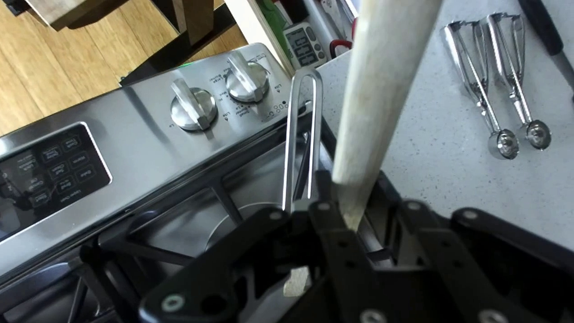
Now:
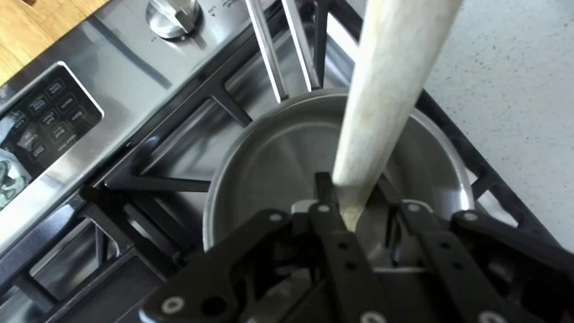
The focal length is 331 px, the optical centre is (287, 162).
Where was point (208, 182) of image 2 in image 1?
[189, 259]
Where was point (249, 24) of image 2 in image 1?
[253, 134]
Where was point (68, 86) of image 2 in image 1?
[83, 144]
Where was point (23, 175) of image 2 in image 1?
[19, 218]
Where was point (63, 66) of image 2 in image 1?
[84, 126]
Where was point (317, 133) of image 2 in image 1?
hidden
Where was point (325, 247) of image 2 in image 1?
on the gripper
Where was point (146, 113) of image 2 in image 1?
[150, 187]
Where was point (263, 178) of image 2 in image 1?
hidden
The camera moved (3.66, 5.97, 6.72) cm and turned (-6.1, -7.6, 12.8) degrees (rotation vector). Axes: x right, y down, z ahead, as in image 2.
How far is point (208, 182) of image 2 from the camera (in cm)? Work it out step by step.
Match in image 1: (189, 259)
Lens distortion: small
Without the rotation = (189, 259) rotated by (6.1, 7.6, -12.8) degrees = (255, 233)
Disparity in y = 233 − 182 = 51 px
Pixels from centre = 233 − 162 = 71 px
Depth = (focal length × move down − pixels from centre × move ahead) ÷ disparity = (331 × 5.97 − 71 × 6.72) ÷ 51 = (1976.07 − 477.12) ÷ 51 = 1498.95 ÷ 51 = 29.4 cm
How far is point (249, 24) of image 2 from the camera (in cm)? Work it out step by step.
Match in image 1: (253, 134)
Lens distortion: small
Without the rotation = (253, 134) rotated by (6.1, 7.6, -12.8) degrees = (287, 102)
Disparity in y = 102 − 24 = 78 px
Pixels from centre = 102 − 162 = -60 px
Depth = (focal length × move down − pixels from centre × move ahead) ÷ disparity = (331 × 5.97 − (-60) × 6.72) ÷ 78 = (1976.07 − (-403.2)) ÷ 78 = 2379.27 ÷ 78 = 30.5 cm
